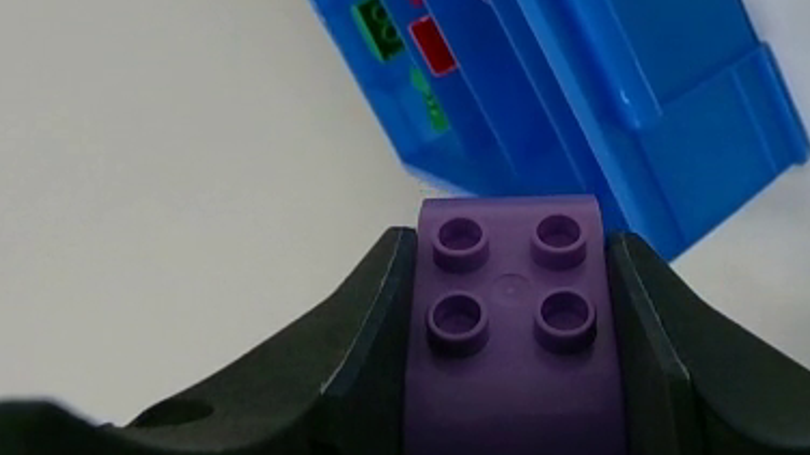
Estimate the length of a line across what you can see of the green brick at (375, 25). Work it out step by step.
Actual span ≈ 4.2 cm
Endpoints: (362, 0), (392, 55)
Apparent span = √((392 − 362)² + (55 − 0)²) = 63 px
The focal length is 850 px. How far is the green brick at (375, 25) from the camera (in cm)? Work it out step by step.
Depth = focal length × actual span / apparent span = 850 × 4.2 / 63 = 56.7 cm
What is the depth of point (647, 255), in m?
0.12
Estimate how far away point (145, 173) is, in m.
0.83
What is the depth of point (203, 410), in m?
0.07
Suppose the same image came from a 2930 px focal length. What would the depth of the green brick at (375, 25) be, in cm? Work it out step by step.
Depth = focal length × actual span / apparent span = 2930 × 4.2 / 63 = 195.3 cm
